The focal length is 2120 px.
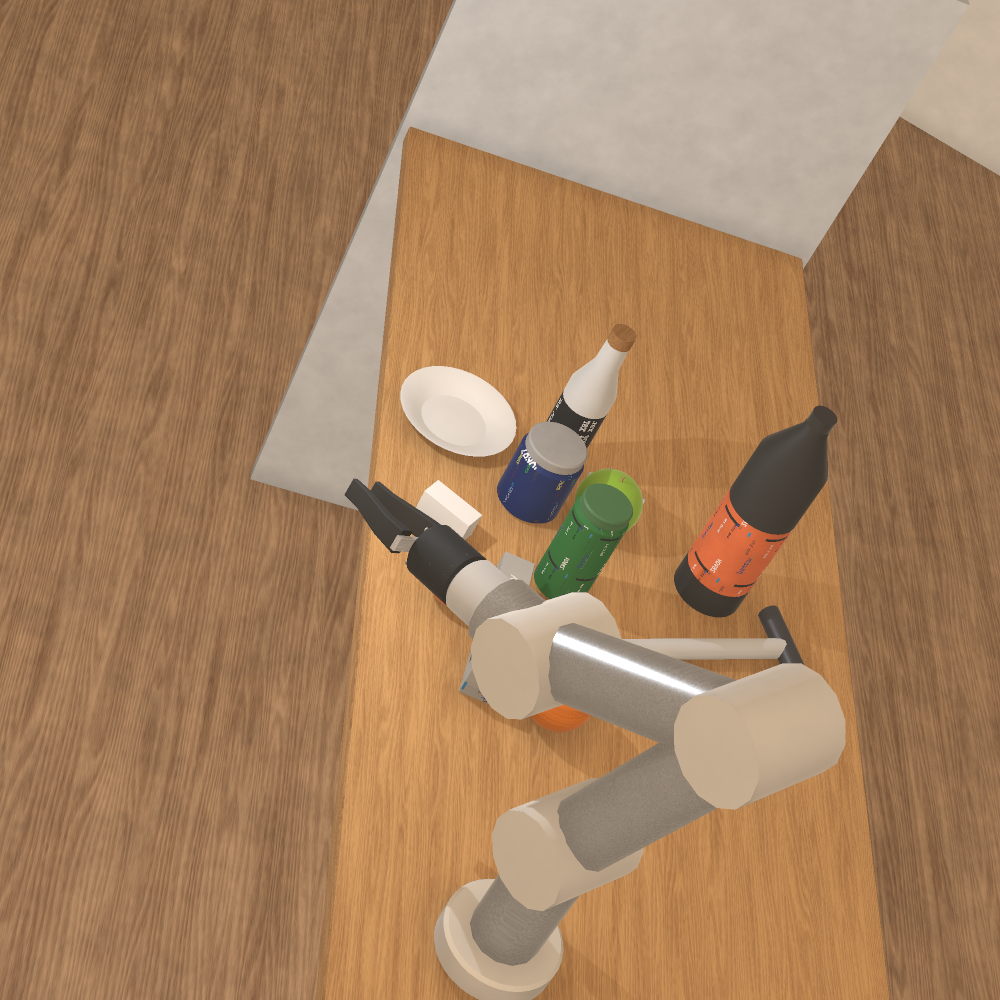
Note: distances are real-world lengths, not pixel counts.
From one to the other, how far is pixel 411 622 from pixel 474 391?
40.1 centimetres

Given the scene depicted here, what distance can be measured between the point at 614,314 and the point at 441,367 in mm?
346

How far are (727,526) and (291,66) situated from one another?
220.1 centimetres

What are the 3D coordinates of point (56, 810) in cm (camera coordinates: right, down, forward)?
(-61.5, 43.1, 294.0)

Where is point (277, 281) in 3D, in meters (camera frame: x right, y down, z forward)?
(-0.407, -0.399, 3.875)

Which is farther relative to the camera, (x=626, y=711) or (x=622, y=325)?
(x=622, y=325)

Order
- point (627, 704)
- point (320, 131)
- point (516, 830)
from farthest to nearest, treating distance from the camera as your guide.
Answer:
point (320, 131)
point (516, 830)
point (627, 704)

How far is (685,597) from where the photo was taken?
2.552 metres

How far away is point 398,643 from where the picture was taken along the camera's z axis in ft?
7.665

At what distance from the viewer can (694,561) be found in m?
2.530

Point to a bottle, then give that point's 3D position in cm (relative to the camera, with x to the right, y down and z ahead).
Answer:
(756, 516), at (29.5, 1.9, 243.9)

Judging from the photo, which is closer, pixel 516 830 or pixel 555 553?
pixel 516 830

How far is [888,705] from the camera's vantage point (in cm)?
372.0

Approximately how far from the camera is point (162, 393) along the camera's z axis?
11.709 ft

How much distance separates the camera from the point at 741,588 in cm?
252.3

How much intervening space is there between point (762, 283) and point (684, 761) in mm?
1443

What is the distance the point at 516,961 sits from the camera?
205.6 centimetres

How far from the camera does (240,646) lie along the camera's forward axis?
10.701ft
